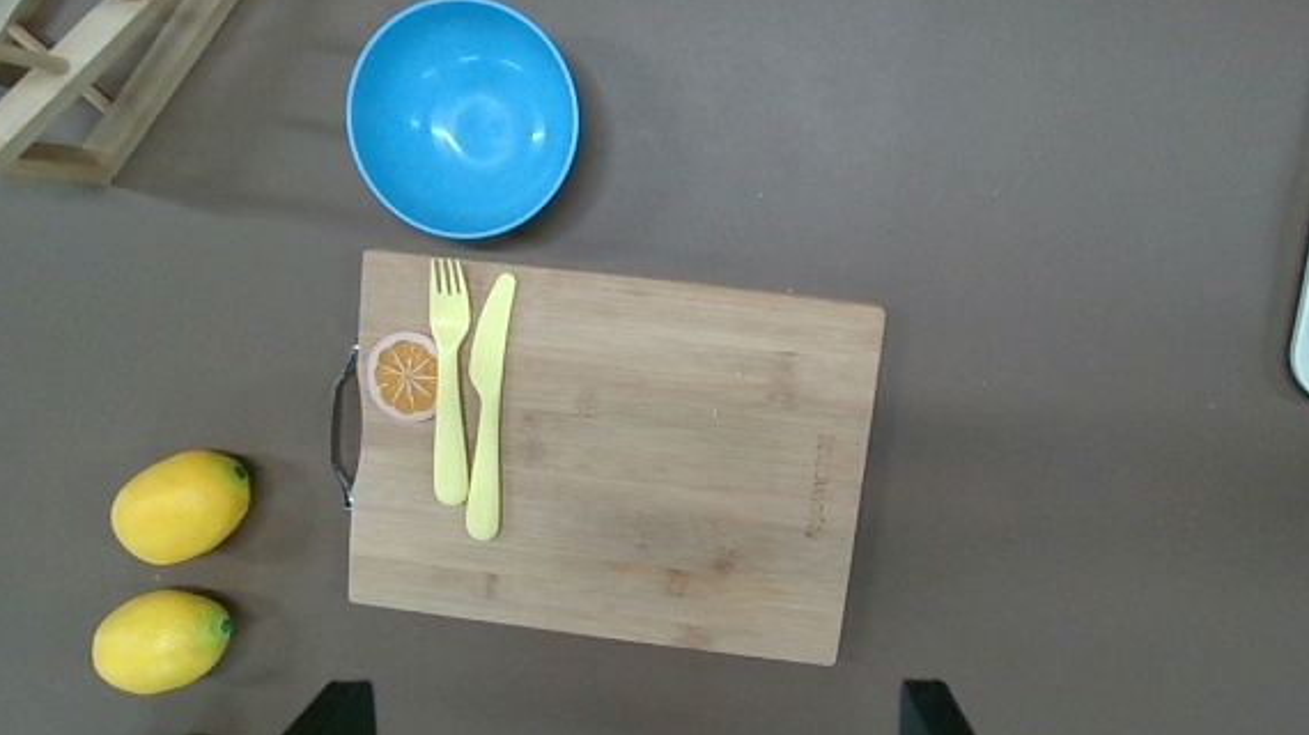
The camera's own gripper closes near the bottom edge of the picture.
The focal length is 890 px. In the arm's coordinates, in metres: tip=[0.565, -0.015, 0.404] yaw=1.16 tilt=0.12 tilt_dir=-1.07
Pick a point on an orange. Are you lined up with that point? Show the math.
Orange: at (400, 375)
Where the gripper would land: (727, 346)
Offset right in the picture ≈ -0.209 m
Offset up in the picture ≈ -0.017 m
Picture right, in the arm's axes = (cos(yaw), sin(yaw)) = (cos(1.16), sin(1.16)) = (0.399, 0.917)
Picture up, in the arm's axes = (-sin(yaw), cos(yaw)) = (-0.917, 0.399)
Move = offset right · picture right + offset up · picture up = -0.209 · (0.399, 0.917) + (-0.017) · (-0.917, 0.399) = (-0.068, -0.198) m
Target = tip + move = (0.565, -0.015) + (-0.068, -0.198) = (0.497, -0.213) m
Distance to move = √((-0.068)² + (-0.198)²) = 0.209 m
Lined up (within 0.02 m)? 0.209 ≥ 0.02, so no
